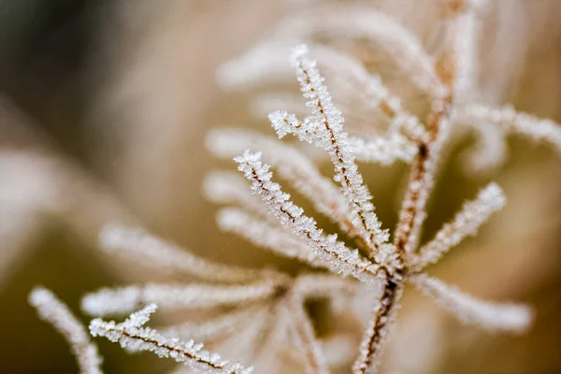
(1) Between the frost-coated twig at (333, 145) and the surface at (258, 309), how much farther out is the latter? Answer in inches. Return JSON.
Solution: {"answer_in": 1.2}
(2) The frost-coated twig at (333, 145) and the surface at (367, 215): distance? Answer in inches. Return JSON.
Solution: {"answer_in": 0.4}
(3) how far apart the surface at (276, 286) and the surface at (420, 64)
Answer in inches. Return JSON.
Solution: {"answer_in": 1.7}
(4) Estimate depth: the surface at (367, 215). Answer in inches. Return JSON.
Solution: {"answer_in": 4.0}
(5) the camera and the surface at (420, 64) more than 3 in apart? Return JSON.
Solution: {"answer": true}
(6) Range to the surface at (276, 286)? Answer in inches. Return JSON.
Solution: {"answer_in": 5.0}
